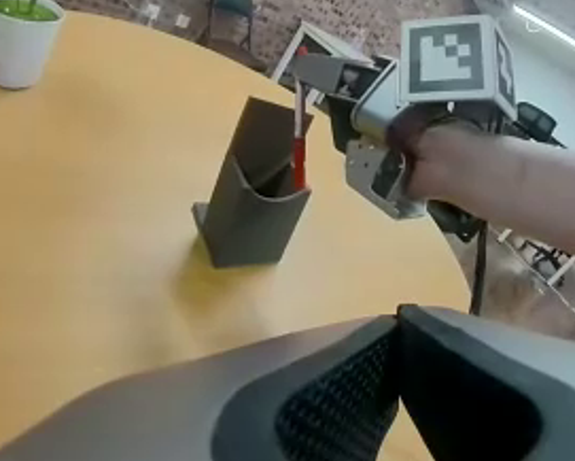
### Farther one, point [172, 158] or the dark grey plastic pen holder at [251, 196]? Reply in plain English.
Comparing how far point [172, 158] and the dark grey plastic pen holder at [251, 196] are from the camera, the farther is point [172, 158].

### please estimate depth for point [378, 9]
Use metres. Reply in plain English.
Relative to the camera, point [378, 9] sits at a depth of 2.745 m.

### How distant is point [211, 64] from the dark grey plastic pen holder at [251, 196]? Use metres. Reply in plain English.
The segment joining the dark grey plastic pen holder at [251, 196] and point [211, 64] has a length of 0.572 m.

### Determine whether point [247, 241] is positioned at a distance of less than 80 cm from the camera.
Yep

